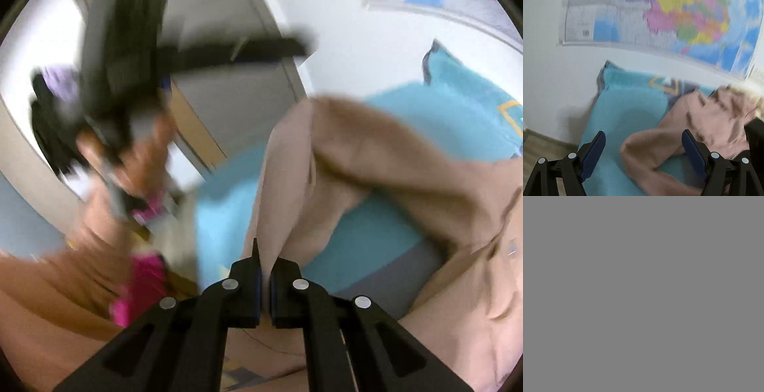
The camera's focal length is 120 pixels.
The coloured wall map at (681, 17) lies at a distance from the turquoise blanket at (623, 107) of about 37.5cm.
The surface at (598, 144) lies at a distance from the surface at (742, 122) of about 48.2cm.
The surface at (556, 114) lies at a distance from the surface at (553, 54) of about 40.0cm.
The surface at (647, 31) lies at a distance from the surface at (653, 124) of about 31.8cm.
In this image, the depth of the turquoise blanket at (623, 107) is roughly 33.5cm.
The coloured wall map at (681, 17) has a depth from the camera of 33.7cm.
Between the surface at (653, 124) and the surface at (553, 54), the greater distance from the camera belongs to the surface at (553, 54).
